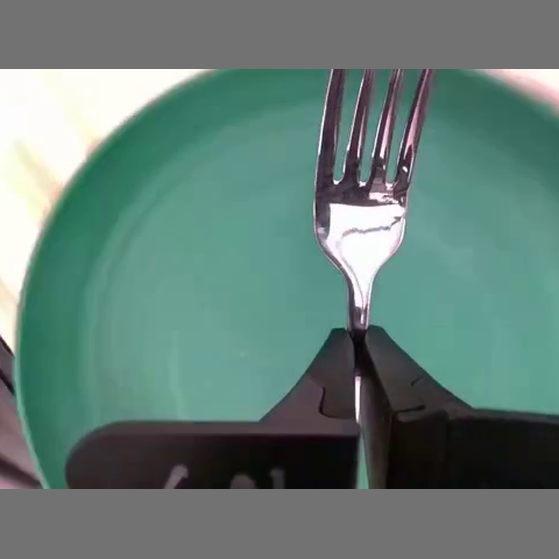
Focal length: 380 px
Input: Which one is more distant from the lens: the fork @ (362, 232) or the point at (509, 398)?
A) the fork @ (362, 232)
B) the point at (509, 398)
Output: B
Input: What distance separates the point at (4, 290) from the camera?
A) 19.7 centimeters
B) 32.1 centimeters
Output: A
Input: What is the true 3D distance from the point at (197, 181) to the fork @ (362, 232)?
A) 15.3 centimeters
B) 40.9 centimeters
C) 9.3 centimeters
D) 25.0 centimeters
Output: C
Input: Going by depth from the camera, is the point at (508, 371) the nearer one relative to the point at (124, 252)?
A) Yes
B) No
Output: A
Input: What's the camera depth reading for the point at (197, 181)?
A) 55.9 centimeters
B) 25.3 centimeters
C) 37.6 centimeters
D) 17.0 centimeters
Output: D
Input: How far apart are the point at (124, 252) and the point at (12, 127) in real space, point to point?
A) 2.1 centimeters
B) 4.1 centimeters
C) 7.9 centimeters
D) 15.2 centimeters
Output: C
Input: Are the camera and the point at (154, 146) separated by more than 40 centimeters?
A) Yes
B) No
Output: B
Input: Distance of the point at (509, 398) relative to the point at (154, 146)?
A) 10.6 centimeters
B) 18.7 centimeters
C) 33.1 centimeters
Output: B
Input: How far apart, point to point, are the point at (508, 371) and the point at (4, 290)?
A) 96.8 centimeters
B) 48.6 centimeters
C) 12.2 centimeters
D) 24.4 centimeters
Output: D
